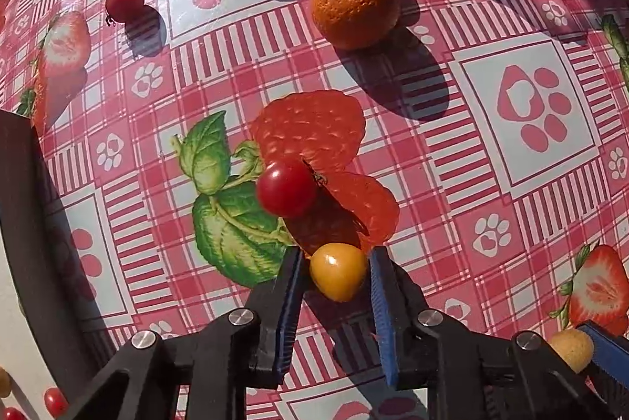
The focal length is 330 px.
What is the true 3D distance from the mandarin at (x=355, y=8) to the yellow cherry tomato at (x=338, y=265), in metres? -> 0.094 m
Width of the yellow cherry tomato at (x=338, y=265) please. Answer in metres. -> 0.020 m
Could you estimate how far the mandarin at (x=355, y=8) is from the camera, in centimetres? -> 11.1 cm
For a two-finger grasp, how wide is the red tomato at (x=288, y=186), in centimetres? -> 2.1 cm
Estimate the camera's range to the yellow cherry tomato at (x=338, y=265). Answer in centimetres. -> 11.0 cm
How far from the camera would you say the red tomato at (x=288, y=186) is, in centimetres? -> 11.3 cm
